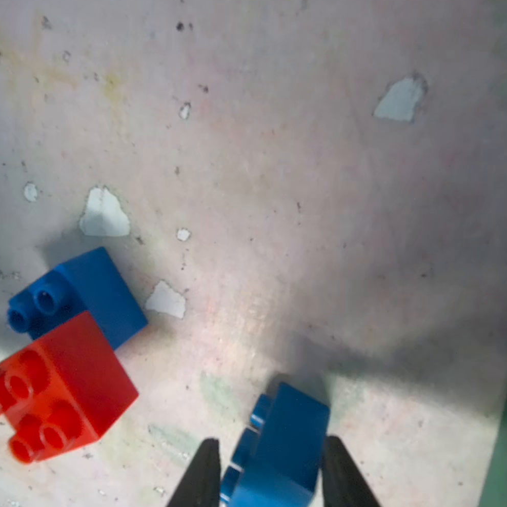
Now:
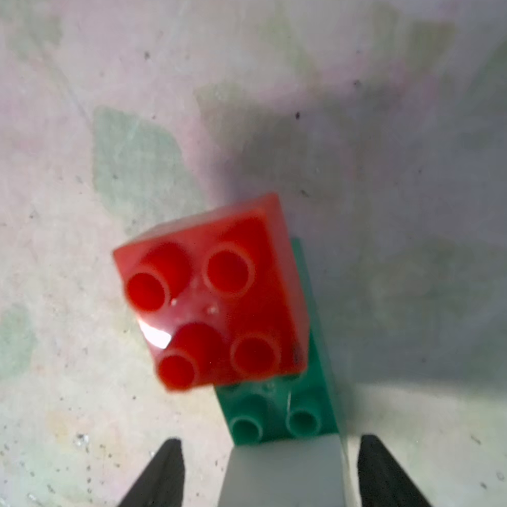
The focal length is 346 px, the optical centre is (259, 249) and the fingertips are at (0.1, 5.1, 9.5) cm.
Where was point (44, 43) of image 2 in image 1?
out of view
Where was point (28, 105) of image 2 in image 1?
[484, 157]
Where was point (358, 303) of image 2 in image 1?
out of view
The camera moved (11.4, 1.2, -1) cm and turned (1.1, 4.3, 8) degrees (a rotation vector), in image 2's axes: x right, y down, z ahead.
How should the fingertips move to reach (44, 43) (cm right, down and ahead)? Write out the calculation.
Match in image 1: out of view, so can't triangulate
Estimated depth ≈ 9.5 cm
Right of the camera ≈ -5.9 cm
Down from the camera ≈ -5.3 cm
From the fingertips = (right, down, depth) − fingertips = (-5.9, -5.3, 9.5) − (0.1, 5.1, 9.5) = (-6.0, -10.4, 0.0) cm
Is that point where the fingertips would close? no
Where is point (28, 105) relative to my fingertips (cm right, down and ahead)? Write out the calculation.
Match in image 1: (484, 157)
Lens distortion: small
With the camera's turn undone = (484, 157) rotated by (-1.1, -4.3, -8) degrees = (434, 141)
Disparity in x = 434 − 28 = 406 px
Pixels from centre = 434 − 259 = 175 px
Depth = (focal length × move right − pixels from centre × move ahead) / disparity = (346 × 11.4 − 175 × (-1)) / 406 = (3944.4 − (-175)) / 406 = 4119.4 / 406 = 10.1 cm
Right of the camera ≈ -6.8 cm
Down from the camera ≈ -3.9 cm
From the fingertips = (right, down, depth) − fingertips = (-6.8, -3.9, 10.1) − (0.1, 5.1, 9.5) = (-6.9, -9.0, 0.6) cm
Is that point where the fingertips would close? no
